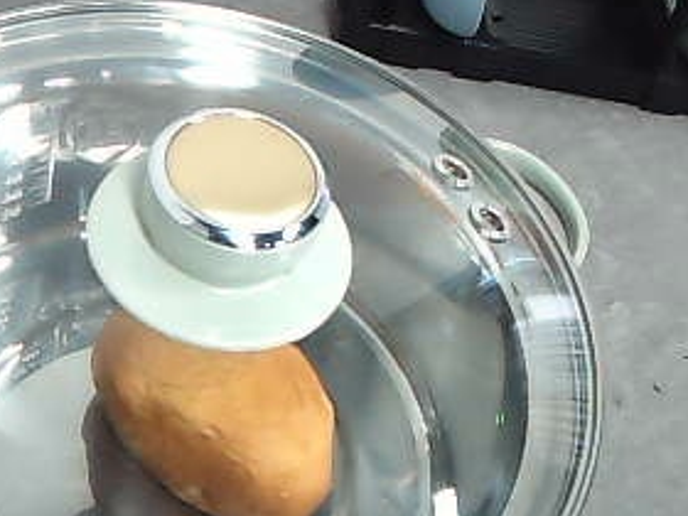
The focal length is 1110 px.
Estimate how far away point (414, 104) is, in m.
0.400
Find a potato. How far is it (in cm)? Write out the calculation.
Location: (234, 428)
Endpoints: (105, 408), (333, 453)
Size in the image = sqrt((333 - 105)^2 + (453 - 408)^2) = 232 px
True size ≈ 7.6 cm
Distance from the camera = focal length * true size / size in the image = 1110 * 7.6 / 232 = 36.4 cm
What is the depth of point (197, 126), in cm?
28.8
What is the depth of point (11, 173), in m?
0.381
